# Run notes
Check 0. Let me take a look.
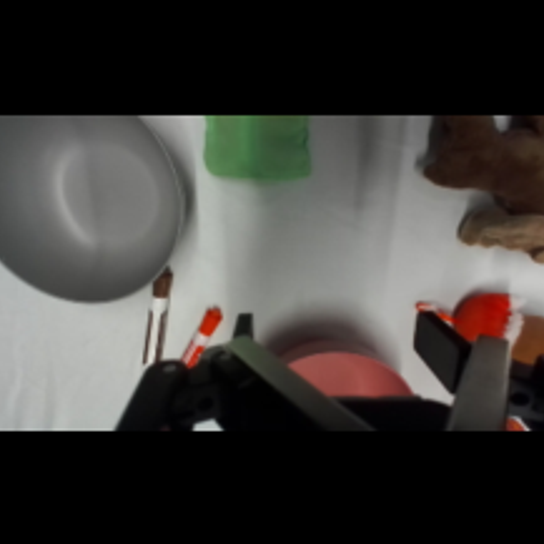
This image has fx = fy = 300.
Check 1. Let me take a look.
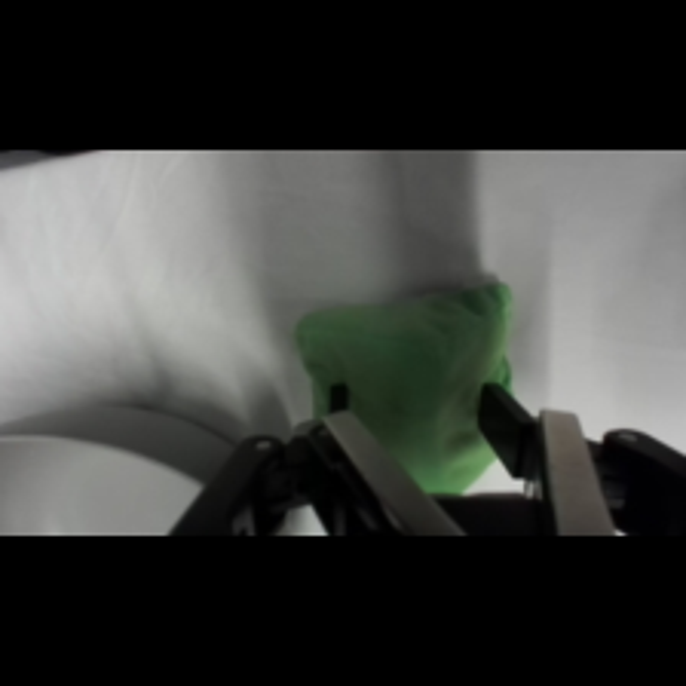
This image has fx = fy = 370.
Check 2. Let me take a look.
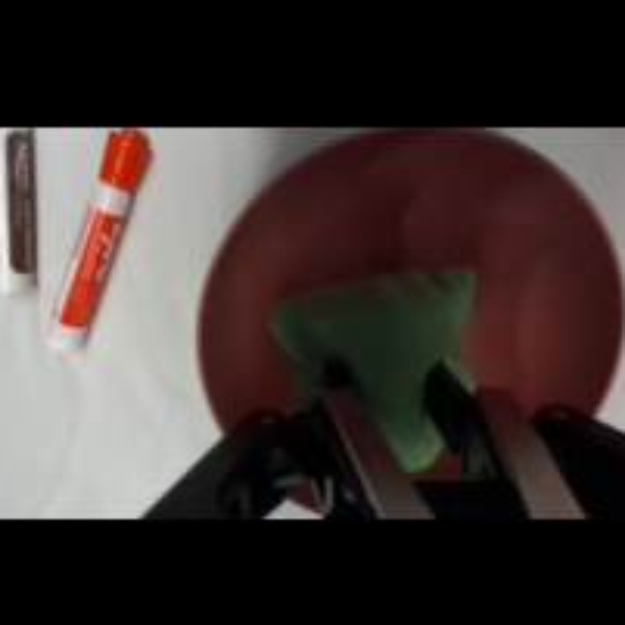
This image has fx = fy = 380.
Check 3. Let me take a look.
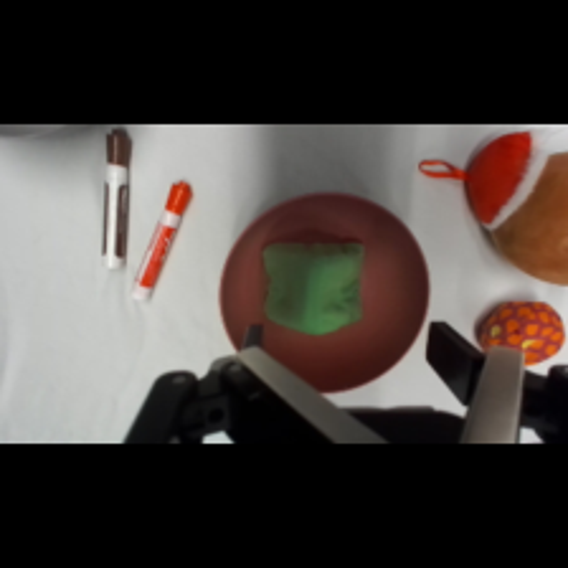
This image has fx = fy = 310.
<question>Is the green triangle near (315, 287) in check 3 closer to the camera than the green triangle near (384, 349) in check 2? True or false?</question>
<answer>false</answer>
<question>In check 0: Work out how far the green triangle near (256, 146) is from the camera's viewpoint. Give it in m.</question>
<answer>around 0.25 m</answer>
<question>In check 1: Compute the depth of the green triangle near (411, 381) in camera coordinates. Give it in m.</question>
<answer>around 0.13 m</answer>
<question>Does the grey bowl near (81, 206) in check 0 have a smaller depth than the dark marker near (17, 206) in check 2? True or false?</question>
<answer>false</answer>
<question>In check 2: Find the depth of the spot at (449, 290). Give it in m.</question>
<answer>around 0.15 m</answer>
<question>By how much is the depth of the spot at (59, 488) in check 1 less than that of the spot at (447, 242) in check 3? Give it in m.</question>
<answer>0.11 m</answer>
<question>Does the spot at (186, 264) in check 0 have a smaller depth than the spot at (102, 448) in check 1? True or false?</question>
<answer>false</answer>
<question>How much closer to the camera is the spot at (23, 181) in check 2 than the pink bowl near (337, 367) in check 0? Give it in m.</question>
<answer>0.16 m</answer>
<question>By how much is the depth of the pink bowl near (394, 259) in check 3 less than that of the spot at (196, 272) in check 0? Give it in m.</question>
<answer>0.05 m</answer>
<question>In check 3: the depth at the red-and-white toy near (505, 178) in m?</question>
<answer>around 0.25 m</answer>
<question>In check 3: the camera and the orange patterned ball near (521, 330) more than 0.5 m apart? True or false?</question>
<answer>false</answer>
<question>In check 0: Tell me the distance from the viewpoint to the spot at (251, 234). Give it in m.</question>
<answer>around 0.31 m</answer>
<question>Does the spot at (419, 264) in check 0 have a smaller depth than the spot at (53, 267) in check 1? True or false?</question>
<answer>false</answer>
